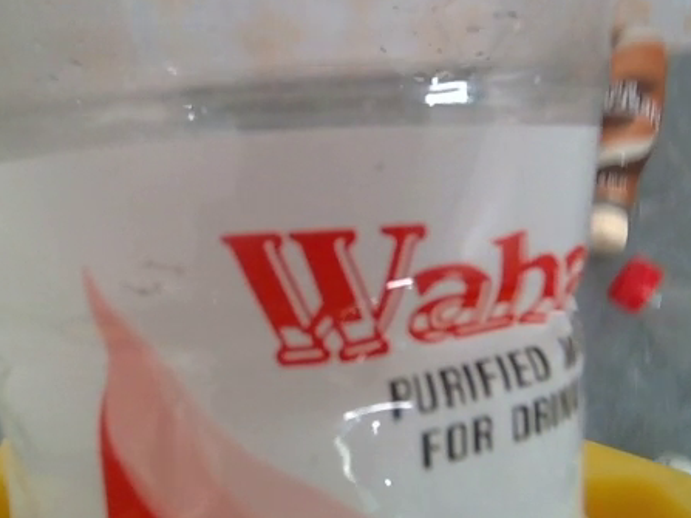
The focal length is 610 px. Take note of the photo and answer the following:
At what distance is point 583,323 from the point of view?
0.41 m

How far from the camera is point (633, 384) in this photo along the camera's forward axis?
1.286 ft

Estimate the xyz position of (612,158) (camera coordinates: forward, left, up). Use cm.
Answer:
(42.0, -18.0, 6.9)

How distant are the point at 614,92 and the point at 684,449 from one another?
234mm

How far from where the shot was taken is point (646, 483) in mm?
74

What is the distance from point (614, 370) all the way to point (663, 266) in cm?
8.9

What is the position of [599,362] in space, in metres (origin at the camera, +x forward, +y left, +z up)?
(0.397, -0.158, -0.064)

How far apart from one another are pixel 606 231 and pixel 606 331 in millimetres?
65

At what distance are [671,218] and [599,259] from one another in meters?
0.07

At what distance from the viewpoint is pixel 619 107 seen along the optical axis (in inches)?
16.72

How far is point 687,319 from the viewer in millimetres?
415

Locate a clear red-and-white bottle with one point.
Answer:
(275, 232)

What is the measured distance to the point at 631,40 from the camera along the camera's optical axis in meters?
0.44

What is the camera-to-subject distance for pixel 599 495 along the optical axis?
0.246ft

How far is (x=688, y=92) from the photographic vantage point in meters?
0.51
